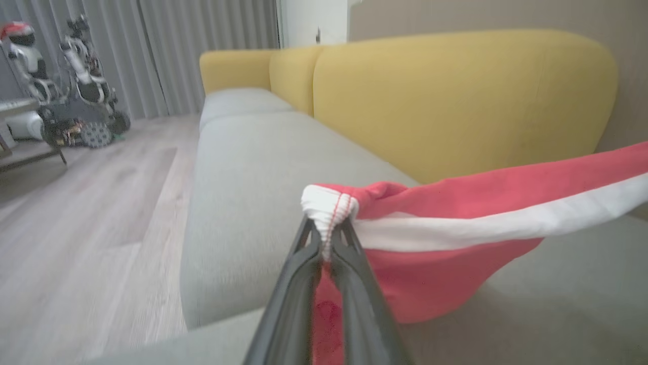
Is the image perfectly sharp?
No, it's somewhat blurry

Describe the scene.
A gripper holds a red and white piece of fabric over a sofa with a grey seat and yellow back cushions. In the background on the left, a wheeled robot with arms stands on a light wood-look floor. Grey curtains hang behind it.

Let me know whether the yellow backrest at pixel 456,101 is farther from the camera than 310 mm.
yes

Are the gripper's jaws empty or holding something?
Holding fabric

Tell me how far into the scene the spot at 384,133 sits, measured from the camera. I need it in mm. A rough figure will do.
Somewhere near 796 mm.

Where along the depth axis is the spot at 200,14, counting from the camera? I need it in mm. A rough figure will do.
2663 mm from the camera.

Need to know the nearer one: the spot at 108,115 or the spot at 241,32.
The spot at 108,115 is in front.

